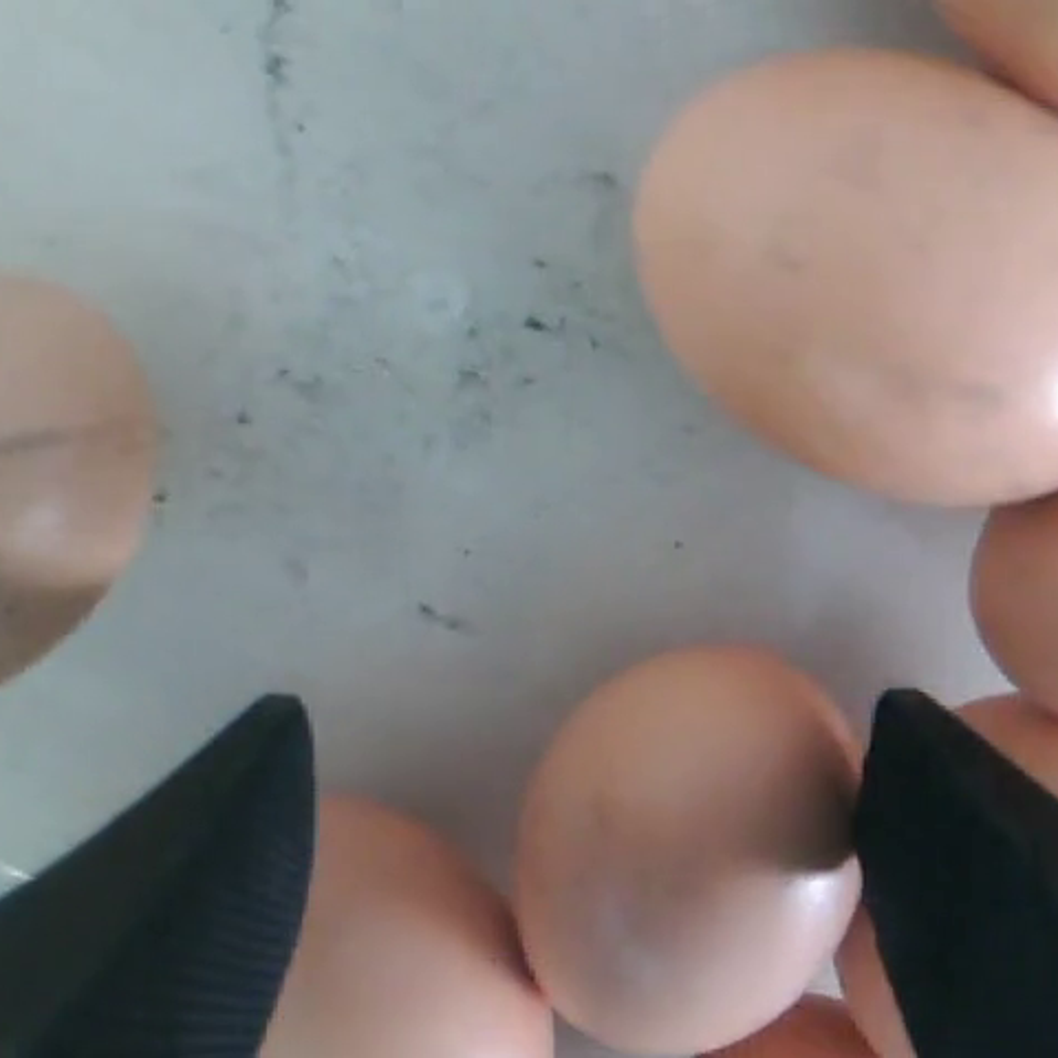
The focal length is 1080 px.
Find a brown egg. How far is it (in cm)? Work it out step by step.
Position in the image: (898, 265)
Edge pixels: (804, 459), (1013, 93)
Span in the image = √((1013 - 804)² + (459 - 93)²) = 421 px
Physical span ≈ 4.1 cm
Depth = focal length × physical span / span in the image = 1080 × 4.1 / 421 = 10.5 cm
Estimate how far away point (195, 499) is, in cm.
15.9
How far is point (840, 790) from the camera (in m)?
0.12
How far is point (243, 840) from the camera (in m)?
0.09
